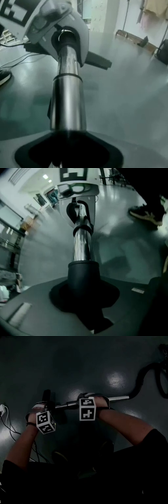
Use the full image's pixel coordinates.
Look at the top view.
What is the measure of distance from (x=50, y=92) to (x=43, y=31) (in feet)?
0.695

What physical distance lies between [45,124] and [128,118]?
0.285 m

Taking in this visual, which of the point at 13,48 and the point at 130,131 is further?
the point at 13,48

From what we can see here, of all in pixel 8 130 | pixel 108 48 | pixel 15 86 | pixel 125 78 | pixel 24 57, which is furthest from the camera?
pixel 108 48

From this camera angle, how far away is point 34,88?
0.263 m

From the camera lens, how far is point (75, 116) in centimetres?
8.1

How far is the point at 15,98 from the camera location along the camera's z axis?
215mm

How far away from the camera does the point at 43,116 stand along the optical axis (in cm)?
19.3

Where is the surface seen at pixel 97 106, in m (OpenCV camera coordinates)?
(0.049, 0.077, 0.245)

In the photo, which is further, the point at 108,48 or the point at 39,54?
the point at 108,48

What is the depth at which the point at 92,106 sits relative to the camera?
9.53 inches

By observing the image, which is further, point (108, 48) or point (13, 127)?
point (108, 48)

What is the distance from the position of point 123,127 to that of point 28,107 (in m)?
0.336

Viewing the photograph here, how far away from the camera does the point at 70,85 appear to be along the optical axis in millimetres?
98

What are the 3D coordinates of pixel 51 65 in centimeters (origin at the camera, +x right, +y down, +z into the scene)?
(-18.5, -11.6, 39.5)

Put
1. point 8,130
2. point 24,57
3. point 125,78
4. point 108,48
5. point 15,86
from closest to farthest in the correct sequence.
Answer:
point 8,130 < point 15,86 < point 125,78 < point 24,57 < point 108,48

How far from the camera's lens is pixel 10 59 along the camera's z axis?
465 millimetres

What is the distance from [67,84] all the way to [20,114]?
23.8 centimetres

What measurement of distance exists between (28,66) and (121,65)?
61.8 cm

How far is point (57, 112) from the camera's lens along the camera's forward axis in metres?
0.079

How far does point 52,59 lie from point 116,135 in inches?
20.30

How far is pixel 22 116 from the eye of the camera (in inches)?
6.88

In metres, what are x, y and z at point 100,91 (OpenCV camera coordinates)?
(0.069, 0.031, 0.293)
